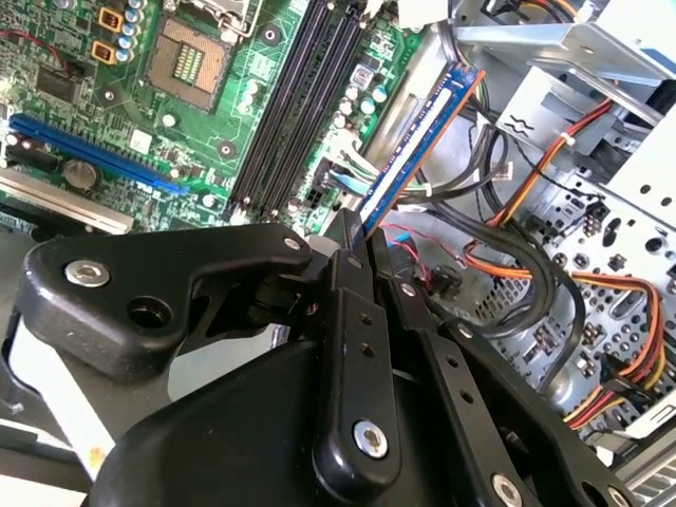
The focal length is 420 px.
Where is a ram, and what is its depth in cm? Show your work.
Pixel: (416, 143)
Endpoints: (363, 224), (469, 67)
Apparent span = √((469 - 363)² + (224 - 67)²) = 189 px
Physical span ≈ 6.3 cm
Depth = focal length · physical span / apparent span = 420 · 6.3 / 189 = 14.0 cm
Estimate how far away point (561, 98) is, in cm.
22.3
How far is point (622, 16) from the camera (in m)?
0.117
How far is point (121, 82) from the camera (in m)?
0.253
